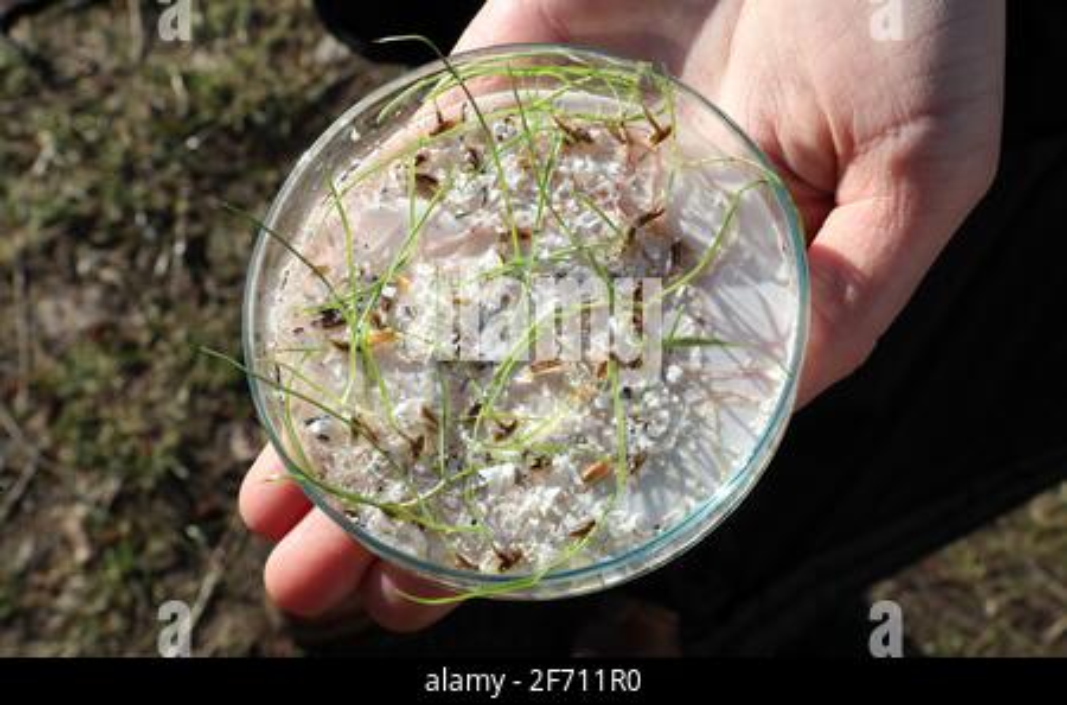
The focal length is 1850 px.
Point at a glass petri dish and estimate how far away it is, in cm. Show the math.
Position in the image: (679, 202)
Opposite edges: (333, 126), (774, 449)
Apparent span = sqrt((774 - 333)**2 + (449 - 126)**2) = 547 px
Physical span ~ 9.7 cm
Distance from the camera = focal length * physical span / apparent span = 1850 * 9.7 / 547 = 32.8 cm
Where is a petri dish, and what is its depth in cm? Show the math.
Position in the image: (527, 321)
Opposite edges: (266, 426), (797, 217)
Apparent span = sqrt((797 - 266)**2 + (426 - 217)**2) = 571 px
Physical span ~ 10.0 cm
Distance from the camera = focal length * physical span / apparent span = 1850 * 10.0 / 571 = 32.4 cm
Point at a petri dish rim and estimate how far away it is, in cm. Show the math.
Position in the image: (641, 551)
Opposite edges: (337, 119), (703, 537)
Apparent span = sqrt((703 - 337)**2 + (537 - 119)**2) = 556 px
Physical span ~ 9.5 cm
Distance from the camera = focal length * physical span / apparent span = 1850 * 9.5 / 556 = 31.6 cm
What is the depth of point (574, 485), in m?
0.319
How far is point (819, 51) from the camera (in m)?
0.354
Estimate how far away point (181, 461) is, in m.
0.488
